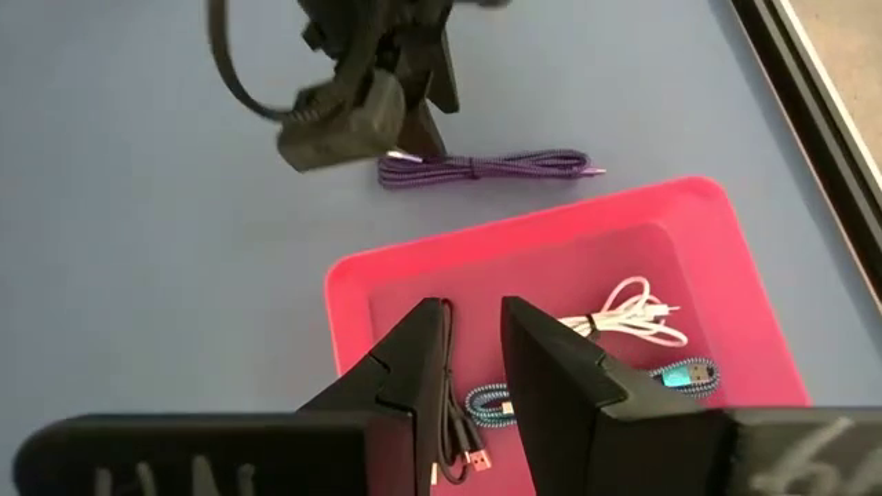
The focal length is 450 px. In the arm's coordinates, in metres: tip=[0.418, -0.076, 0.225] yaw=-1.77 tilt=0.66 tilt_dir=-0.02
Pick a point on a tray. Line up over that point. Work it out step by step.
Tray: pixel (412, 276)
Going straight down, the gripper lands at: (498, 362)
Gap right in the image ≈ -0.062 m
Gap up in the image ≈ 0.063 m
Image right, in the arm's axes = (cos(yaw), sin(yaw)) = (cos(-1.77), sin(-1.77)) = (-0.198, -0.980)
Image up, in the arm's axes = (-sin(yaw), cos(yaw)) = (0.980, -0.198)
Move = gap right · image right + gap up · image up = -0.062 · (-0.198, -0.980) + 0.063 · (0.980, -0.198) = (0.074, 0.048) m
New position = tip + move = (0.418, -0.076) + (0.074, 0.048) = (0.492, -0.028) m
Length of the move = √(0.074² + 0.048²) = 0.088 m
Lined up to begin with (within 0.02 m)? 0.088 ≥ 0.02, so no
